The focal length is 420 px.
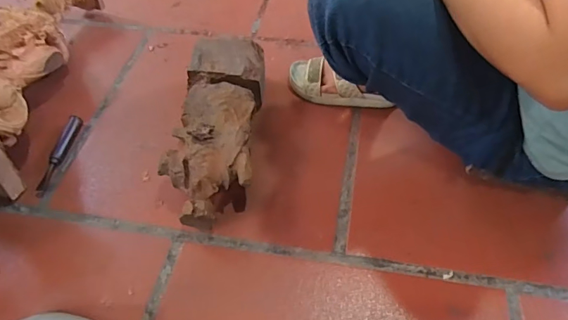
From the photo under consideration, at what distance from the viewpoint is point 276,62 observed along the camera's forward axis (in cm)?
93.7

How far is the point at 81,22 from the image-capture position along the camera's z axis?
1095 millimetres

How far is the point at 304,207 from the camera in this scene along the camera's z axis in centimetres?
70.8

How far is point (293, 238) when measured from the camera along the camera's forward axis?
67.8 cm

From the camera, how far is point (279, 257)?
65.4cm

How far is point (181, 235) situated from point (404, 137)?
0.433 metres

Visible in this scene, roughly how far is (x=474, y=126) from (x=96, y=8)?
976 millimetres

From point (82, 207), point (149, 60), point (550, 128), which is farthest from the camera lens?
point (149, 60)

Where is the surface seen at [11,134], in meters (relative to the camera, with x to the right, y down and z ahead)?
(-0.478, -0.044, 0.748)

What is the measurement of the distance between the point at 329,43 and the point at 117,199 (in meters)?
0.493

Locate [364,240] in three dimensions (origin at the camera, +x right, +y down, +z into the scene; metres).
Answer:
(0.130, 0.129, 0.661)

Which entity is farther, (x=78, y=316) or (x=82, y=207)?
(x=82, y=207)

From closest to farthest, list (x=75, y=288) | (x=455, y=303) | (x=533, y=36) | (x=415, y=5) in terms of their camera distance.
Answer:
(x=533, y=36) → (x=415, y=5) → (x=455, y=303) → (x=75, y=288)

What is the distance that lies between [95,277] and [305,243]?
33.1 cm

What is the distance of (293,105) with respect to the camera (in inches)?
33.47

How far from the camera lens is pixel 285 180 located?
2.422 ft

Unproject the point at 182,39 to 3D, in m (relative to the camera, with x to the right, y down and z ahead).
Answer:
(-0.247, -0.296, 1.029)

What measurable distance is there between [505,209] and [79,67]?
38.04 inches

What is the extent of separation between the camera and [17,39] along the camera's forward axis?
902 millimetres

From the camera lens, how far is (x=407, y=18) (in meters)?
0.413

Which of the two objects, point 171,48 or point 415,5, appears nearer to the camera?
point 415,5

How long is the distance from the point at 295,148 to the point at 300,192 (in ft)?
0.317

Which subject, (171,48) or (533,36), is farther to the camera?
(171,48)
